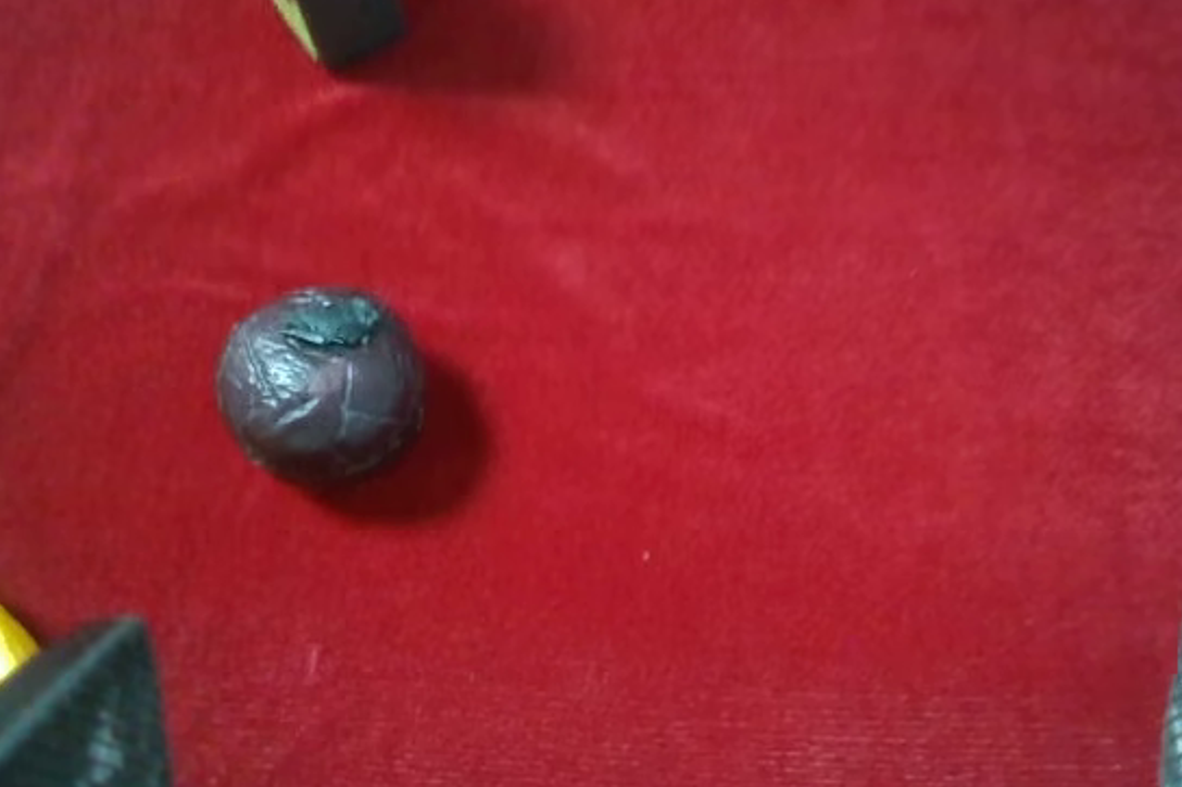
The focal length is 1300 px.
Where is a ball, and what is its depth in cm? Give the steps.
Pixel: (318, 388)
Endpoints: (218, 386), (424, 386)
Size in the image = 424 - 218 = 206 px
Real size ≈ 5.7 cm
Distance from the camera = focal length · real size / size in the image = 1300 · 5.7 / 206 = 36.0 cm
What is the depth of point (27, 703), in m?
0.098
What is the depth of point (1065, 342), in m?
0.423
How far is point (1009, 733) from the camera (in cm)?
37.5
